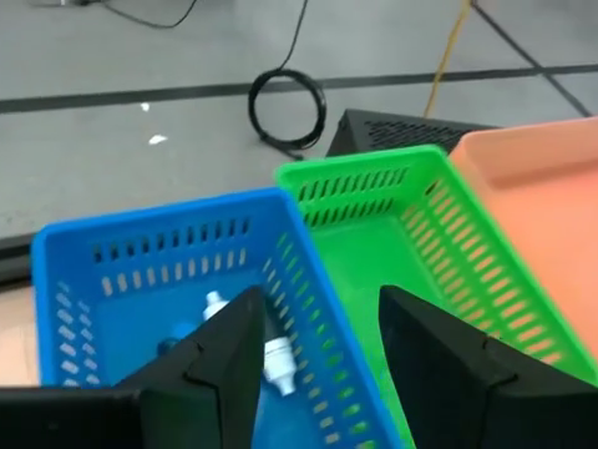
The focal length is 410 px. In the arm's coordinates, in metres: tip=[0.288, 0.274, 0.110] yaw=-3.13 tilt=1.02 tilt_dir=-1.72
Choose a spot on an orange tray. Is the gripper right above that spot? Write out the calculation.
Orange tray: pixel (572, 180)
Where the gripper would land: (247, 403)
Error right in the picture ≈ 0.272 m
Error up in the picture ≈ 0.194 m
Picture right, in the arm's axes = (cos(yaw), sin(yaw)) = (cos(-3.13), sin(-3.13)) = (-1.000, -0.012)
Picture up, in the arm's axes = (-sin(yaw), cos(yaw)) = (0.012, -1.000)
Move = error right * picture right + error up * picture up = 0.272 * (-1.000, -0.012) + 0.194 * (0.012, -1.000) = (-0.270, -0.197) m
New position = tip + move = (0.288, 0.274) + (-0.270, -0.197) = (0.018, 0.077) m
Length of the move = sqrt((-0.270)^2 + (-0.197)^2) = 0.334 m
Lined up (within 0.02 m)? 0.334 >= 0.02, so no
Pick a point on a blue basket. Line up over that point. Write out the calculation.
Blue basket: pixel (128, 266)
Where the gripper would land: (247, 403)
Error right in the picture ≈ -0.064 m
Error up in the picture ≈ 0.052 m
Picture right, in the arm's axes = (cos(yaw), sin(yaw)) = (cos(-3.13), sin(-3.13)) = (-1.000, -0.012)
Picture up, in the arm's axes = (-sin(yaw), cos(yaw)) = (0.012, -1.000)
Move = error right * picture right + error up * picture up = -0.064 * (-1.000, -0.012) + 0.052 * (0.012, -1.000) = (0.065, -0.051) m
New position = tip + move = (0.288, 0.274) + (0.065, -0.051) = (0.353, 0.223) m
Length of the move = sqrt(0.065^2 + (-0.051)^2) = 0.083 m
Lined up before moving (within 0.02 m)? 0.083 >= 0.02, so no
